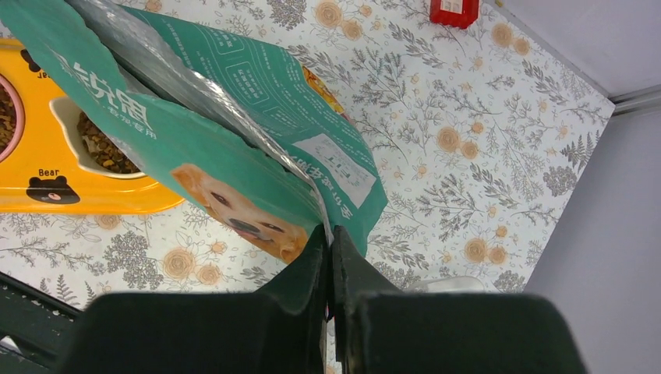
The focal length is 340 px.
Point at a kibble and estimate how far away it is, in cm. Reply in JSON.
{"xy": [106, 155], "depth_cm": 40.0}
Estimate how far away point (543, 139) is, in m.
0.565
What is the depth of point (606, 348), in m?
0.426
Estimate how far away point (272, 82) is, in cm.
25.7
